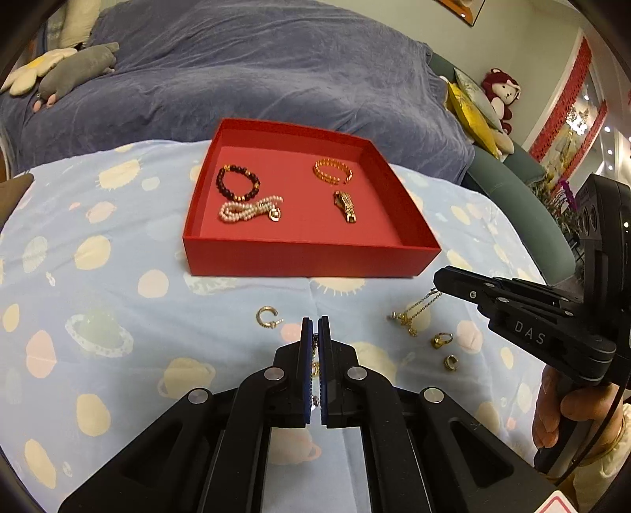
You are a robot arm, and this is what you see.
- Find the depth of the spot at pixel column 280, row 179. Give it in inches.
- 12.1 in
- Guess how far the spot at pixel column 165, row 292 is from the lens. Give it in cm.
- 17.4 cm
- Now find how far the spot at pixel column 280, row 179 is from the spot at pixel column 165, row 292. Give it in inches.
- 8.1 in
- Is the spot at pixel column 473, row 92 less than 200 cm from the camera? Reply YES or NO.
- YES
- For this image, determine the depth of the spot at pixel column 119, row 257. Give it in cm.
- 17.4 cm
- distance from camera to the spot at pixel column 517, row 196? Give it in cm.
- 80.0 cm
